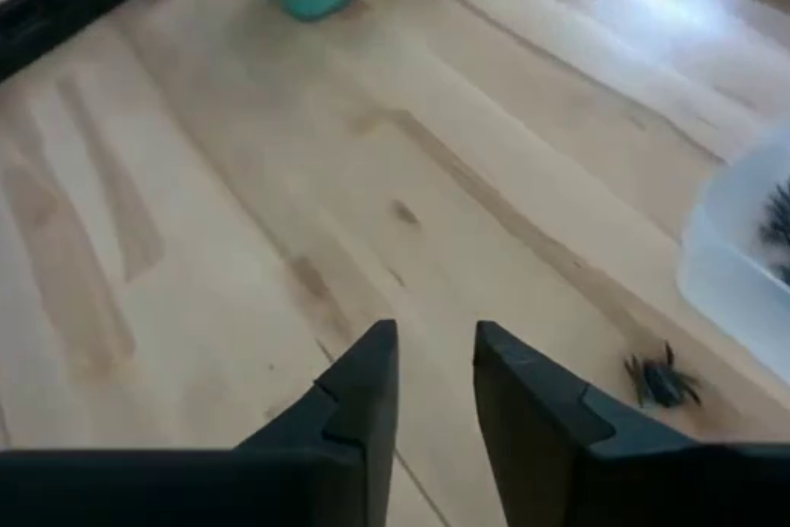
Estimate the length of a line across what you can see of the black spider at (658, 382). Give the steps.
Real size ≈ 2.3 cm
Endpoints: (636, 390), (685, 373)
Size in the image = √((685 − 636)² + (390 − 373)²) = 52 px
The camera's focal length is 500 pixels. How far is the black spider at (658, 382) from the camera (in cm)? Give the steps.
Depth = focal length × real size / size in the image = 500 × 2.3 / 52 = 22.1 cm
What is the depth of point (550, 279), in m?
0.254
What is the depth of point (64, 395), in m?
0.287
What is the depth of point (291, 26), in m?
0.388
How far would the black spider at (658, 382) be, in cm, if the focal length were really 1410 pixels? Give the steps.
Depth = focal length × real size / size in the image = 1410 × 2.3 / 52 = 62.4 cm
